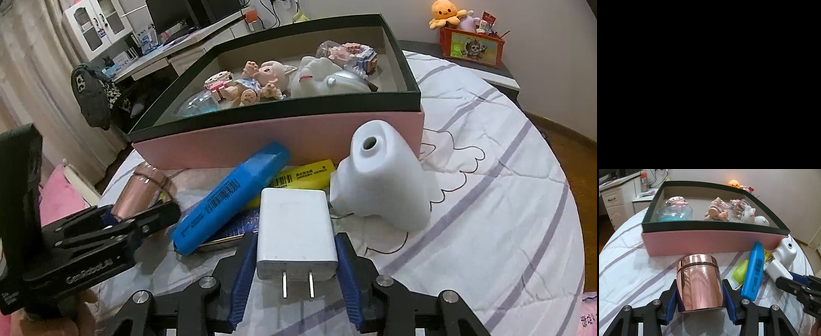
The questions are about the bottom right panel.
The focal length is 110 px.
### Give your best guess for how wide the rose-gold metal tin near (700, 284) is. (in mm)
42 mm.

